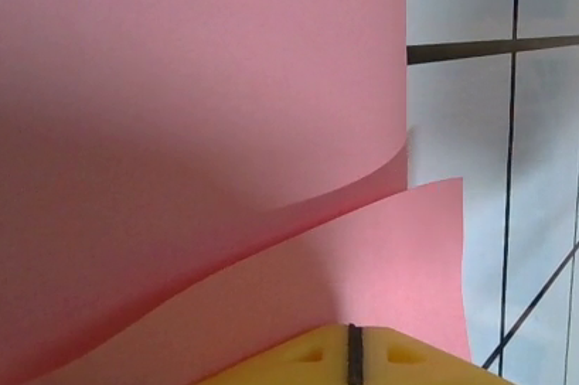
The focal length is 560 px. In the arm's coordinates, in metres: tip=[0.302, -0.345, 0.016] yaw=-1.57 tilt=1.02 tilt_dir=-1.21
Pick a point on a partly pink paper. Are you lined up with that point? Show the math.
Partly pink paper: pixel (380, 266)
Going straight down, the gripper lands at: (312, 339)
Gap right in the picture ≈ 0.019 m
Gap up in the picture ≈ 0.008 m
Picture right, in the arm's axes = (cos(yaw), sin(yaw)) = (cos(-1.57), sin(-1.57)) = (0.001, -1.000)
Picture up, in the arm's axes = (-sin(yaw), cos(yaw)) = (1.000, 0.001)
Move = gap right × picture right + gap up × picture up = 0.019 × (0.001, -1.000) + 0.008 × (1.000, 0.001) = (0.008, -0.019) m
New position = tip + move = (0.302, -0.345) + (0.008, -0.019) = (0.310, -0.364) m
Distance to move = √(0.008² + (-0.019)²) = 0.021 m
Lined up (within 0.02 m)? 0.021 ≥ 0.02, so no
